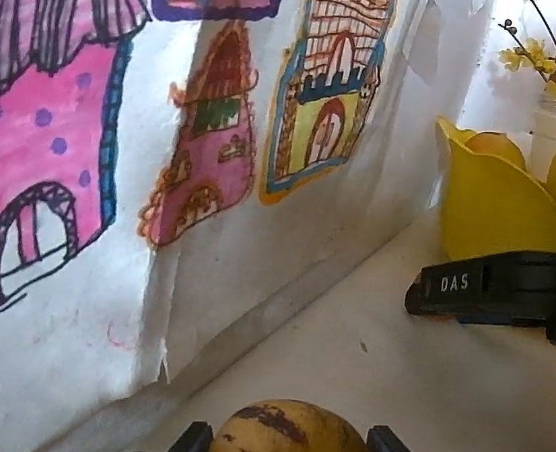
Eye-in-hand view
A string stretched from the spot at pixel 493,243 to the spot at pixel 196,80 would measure 24.5 centimeters.
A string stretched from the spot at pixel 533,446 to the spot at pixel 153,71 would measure 23.3 centimeters.
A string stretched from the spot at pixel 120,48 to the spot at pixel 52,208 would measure 3.4 centimeters.
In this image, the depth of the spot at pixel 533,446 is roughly 20.8 centimeters.
